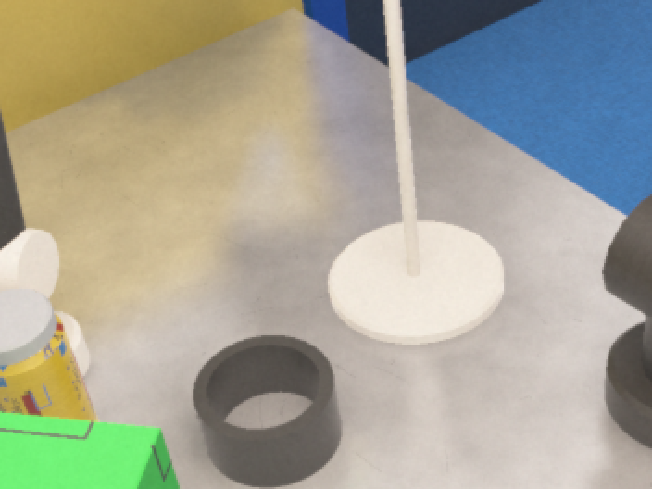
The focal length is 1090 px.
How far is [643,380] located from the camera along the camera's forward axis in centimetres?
70.5

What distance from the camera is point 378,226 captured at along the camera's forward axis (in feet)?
2.99

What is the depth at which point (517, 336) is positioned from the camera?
31.34 inches

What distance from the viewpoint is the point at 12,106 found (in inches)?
42.95

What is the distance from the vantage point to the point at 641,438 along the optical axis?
0.70 meters

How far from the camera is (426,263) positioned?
846mm

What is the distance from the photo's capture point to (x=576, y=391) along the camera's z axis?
75.0cm

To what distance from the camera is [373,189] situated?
0.95 m

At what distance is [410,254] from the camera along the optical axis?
32.38 inches
